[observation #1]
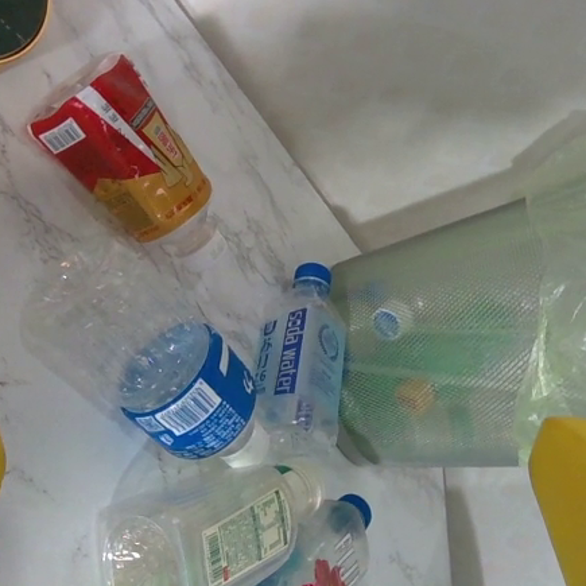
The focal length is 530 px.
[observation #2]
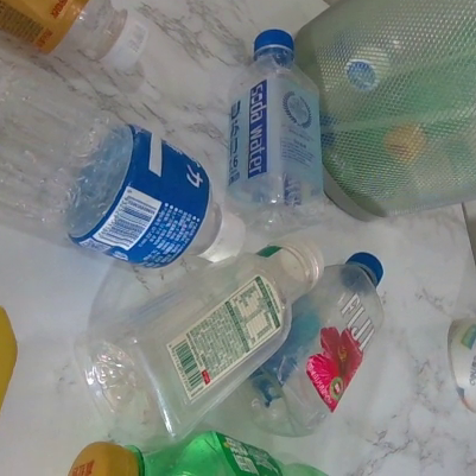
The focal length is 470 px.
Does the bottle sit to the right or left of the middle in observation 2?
left
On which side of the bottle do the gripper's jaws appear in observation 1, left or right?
right
